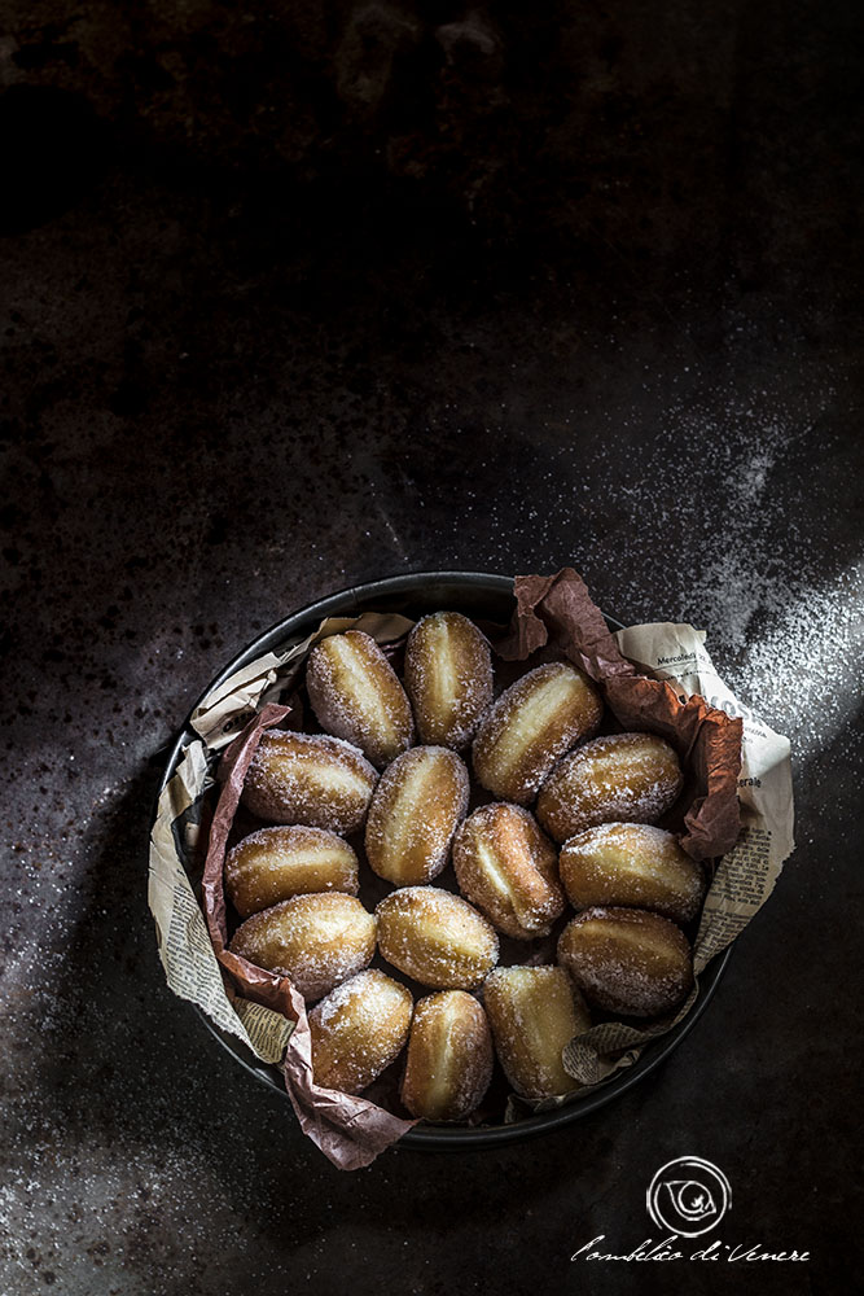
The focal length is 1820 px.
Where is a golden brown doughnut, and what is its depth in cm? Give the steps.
Position in the image: (310, 940)
Opposite edges: (228, 946), (375, 937)
Size in the image = √((375 − 228)² + (946 − 937)²) = 147 px
Physical size ≈ 6.5 cm
Distance from the camera = focal length × physical size / size in the image = 1820 × 6.5 / 147 = 80.5 cm
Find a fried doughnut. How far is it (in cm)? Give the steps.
Position in the image: (610, 784)
Opposite edges: (538, 810), (679, 761)
Size in the image = √((679 − 538)² + (810 − 761)²) = 149 px
Physical size ≈ 6.8 cm
Distance from the camera = focal length × physical size / size in the image = 1820 × 6.8 / 149 = 83.1 cm
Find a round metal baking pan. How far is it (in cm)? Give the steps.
Position in the image: (478, 607)
Opposite edges: (362, 587), (536, 1132)
Size in the image = √((536 − 362)² + (1132 − 587)²) = 572 px
Physical size ≈ 26.5 cm
Distance from the camera = focal length × physical size / size in the image = 1820 × 26.5 / 572 = 84.3 cm
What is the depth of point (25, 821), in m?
0.919
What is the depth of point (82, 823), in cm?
91.8
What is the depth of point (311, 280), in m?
0.990
